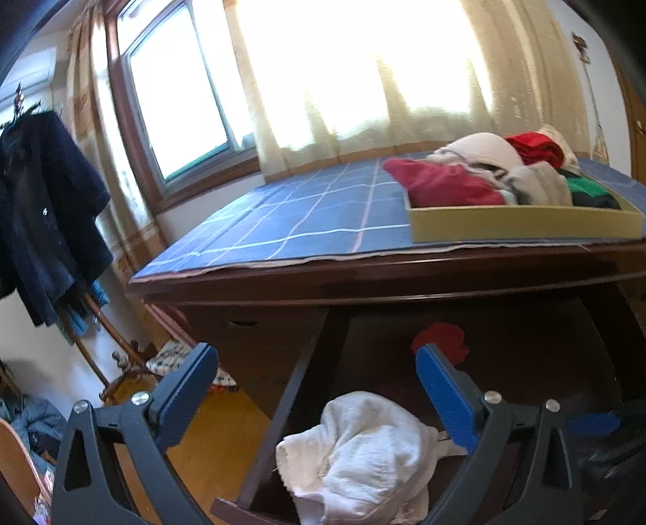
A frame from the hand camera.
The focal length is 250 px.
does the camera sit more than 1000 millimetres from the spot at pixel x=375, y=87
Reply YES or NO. NO
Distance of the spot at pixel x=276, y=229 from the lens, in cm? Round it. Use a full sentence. The z-distance from the camera to the spot at pixel x=276, y=229 is 33 centimetres.
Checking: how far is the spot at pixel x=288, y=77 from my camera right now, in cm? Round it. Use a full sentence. The camera is separated from the spot at pixel x=288, y=77 by 55 centimetres.
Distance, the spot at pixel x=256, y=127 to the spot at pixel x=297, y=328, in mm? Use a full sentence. The spot at pixel x=256, y=127 and the spot at pixel x=297, y=328 sit about 670 millimetres from each other.
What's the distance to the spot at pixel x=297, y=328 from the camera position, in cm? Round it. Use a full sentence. Measured from the camera, the spot at pixel x=297, y=328 is 35 centimetres away.
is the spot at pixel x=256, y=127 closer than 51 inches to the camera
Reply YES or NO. YES
